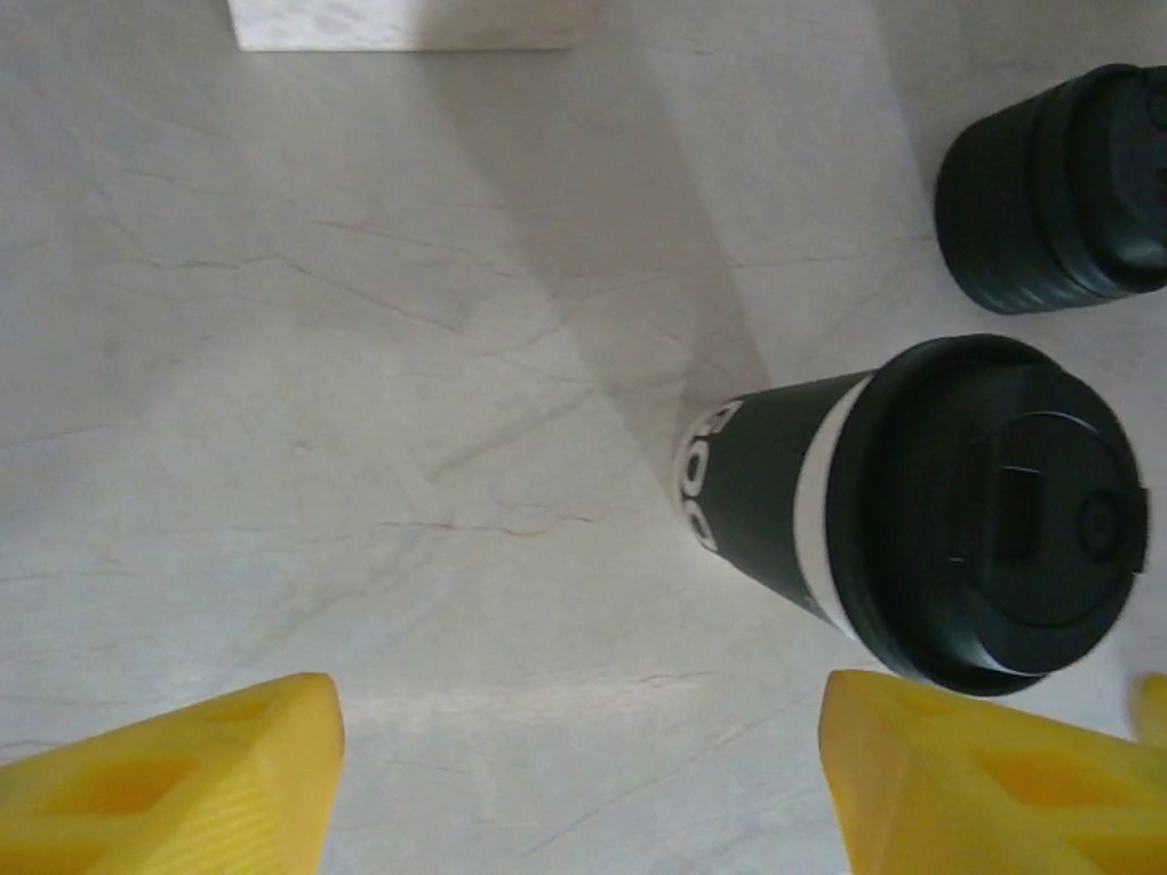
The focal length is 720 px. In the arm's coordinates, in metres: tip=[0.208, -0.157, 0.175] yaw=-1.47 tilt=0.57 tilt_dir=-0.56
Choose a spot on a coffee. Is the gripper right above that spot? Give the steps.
Coffee: pixel (910, 513)
Going straight down, the gripper lands at: (403, 539)
Offset right in the image ~ 0.091 m
Offset up in the image ~ 0.017 m
Image right, in the arm's axes = (cos(yaw), sin(yaw)) = (cos(-1.47), sin(-1.47)) = (0.101, -0.995)
Image up, in the arm's axes = (-sin(yaw), cos(yaw)) = (0.995, 0.101)
Move = offset right * image right + offset up * image up = 0.091 * (0.101, -0.995) + 0.017 * (0.995, 0.101) = (0.026, -0.089) m
Target = tip + move = (0.208, -0.157) + (0.026, -0.089) = (0.234, -0.246) m
Distance to move = sqrt(0.026**2 + (-0.089)**2) = 0.093 m
Lined up (within 0.02 m)? 0.093 >= 0.02, so no
